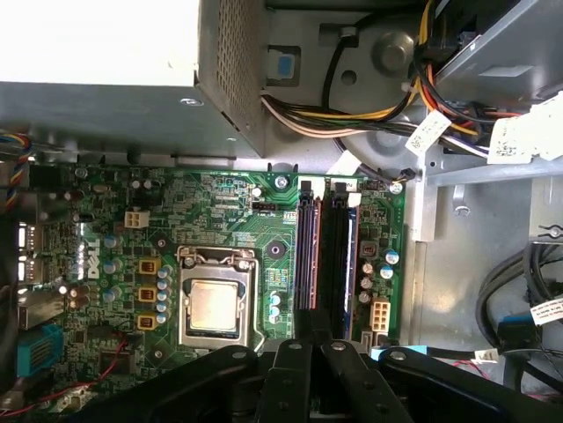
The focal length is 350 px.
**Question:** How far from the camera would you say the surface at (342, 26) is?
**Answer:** Close to 225 mm.

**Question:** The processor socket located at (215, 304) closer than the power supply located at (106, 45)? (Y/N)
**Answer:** N.

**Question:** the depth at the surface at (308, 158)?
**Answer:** The surface at (308, 158) sits about 229 mm away.

